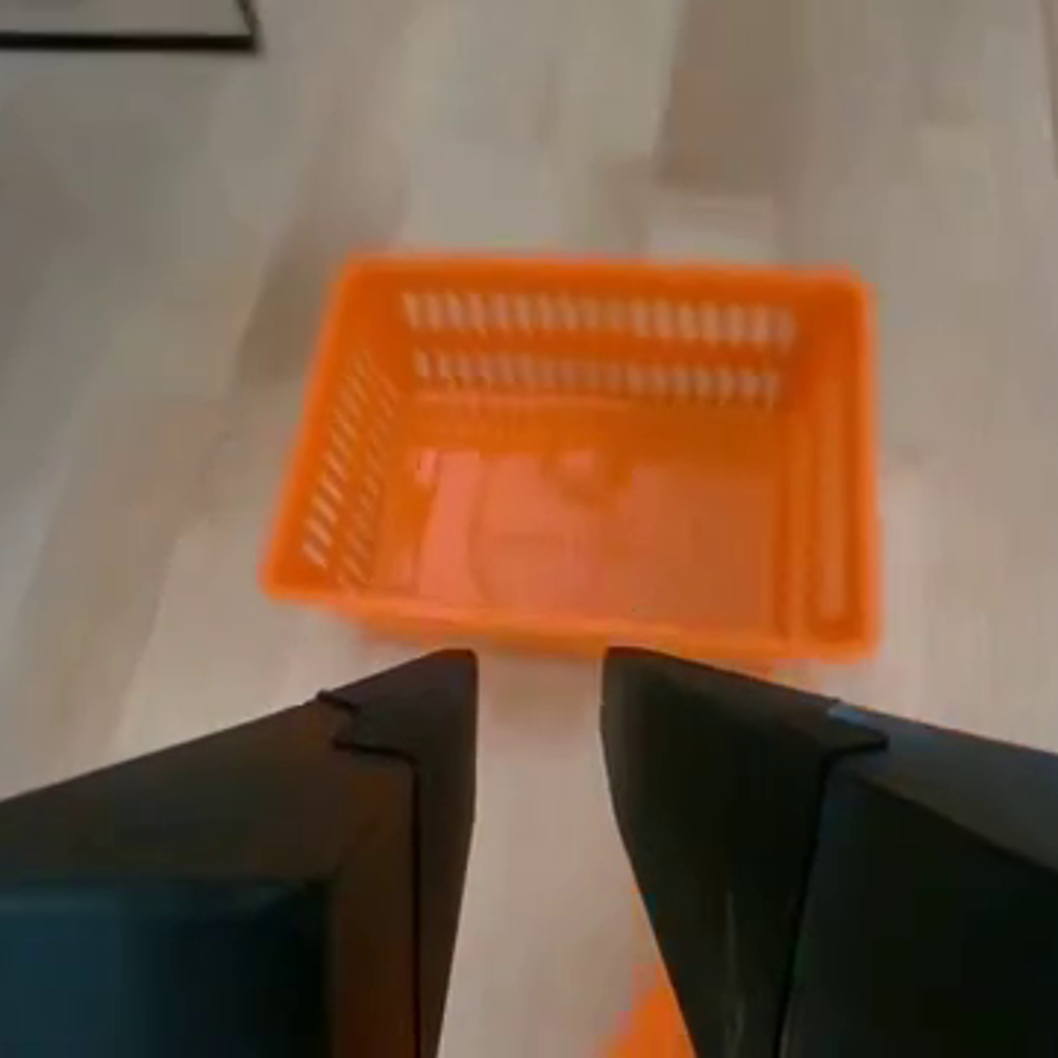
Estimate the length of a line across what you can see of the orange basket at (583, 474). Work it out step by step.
Physical size: about 15.1 cm
Edge pixels: (298, 440), (871, 470)
Size in pixels = sqrt((871 - 298)^2 + (470 - 440)^2) = 574 px
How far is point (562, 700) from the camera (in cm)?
28.1
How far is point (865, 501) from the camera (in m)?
0.23
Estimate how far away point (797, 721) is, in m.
0.07
